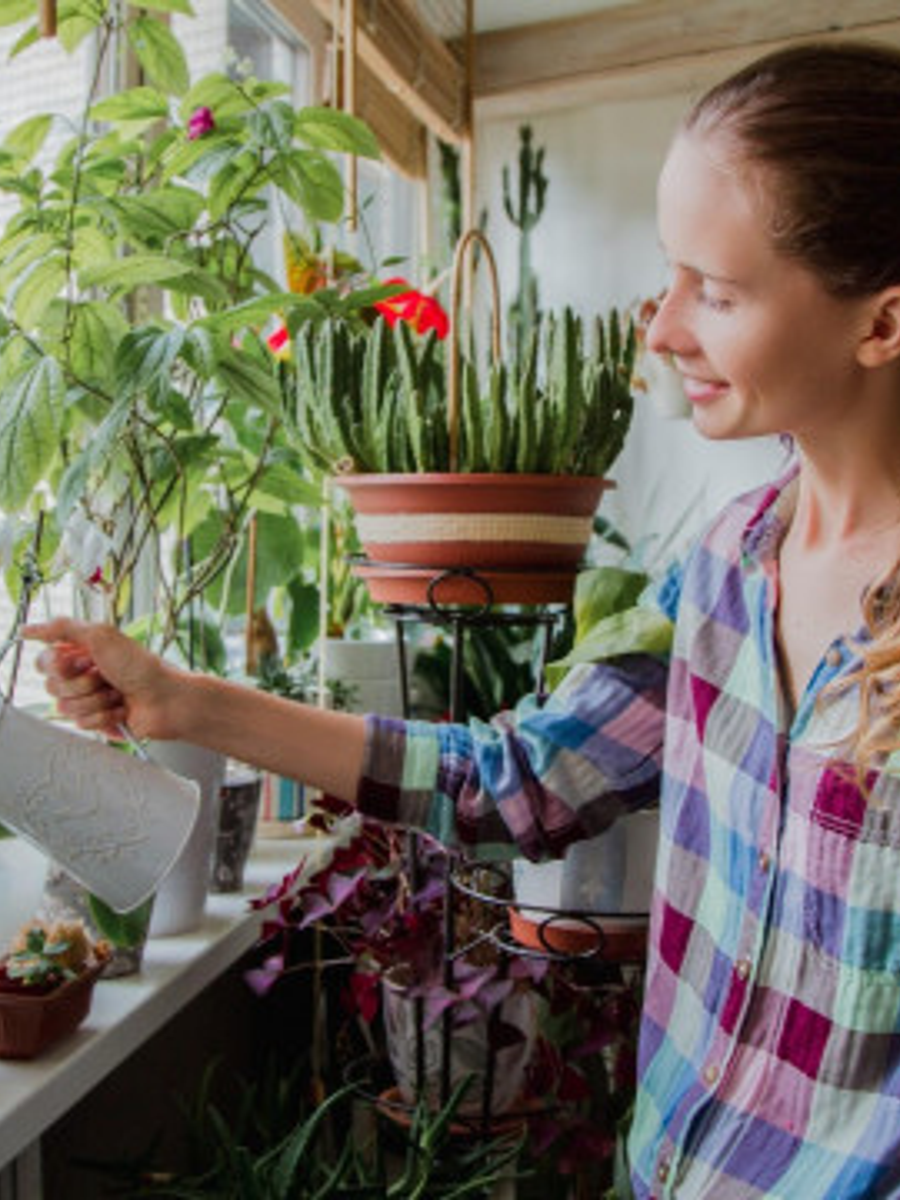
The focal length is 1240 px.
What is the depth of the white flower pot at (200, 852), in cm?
129.8
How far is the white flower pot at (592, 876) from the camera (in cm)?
114.5
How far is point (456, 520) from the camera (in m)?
1.101
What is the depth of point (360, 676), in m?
1.860
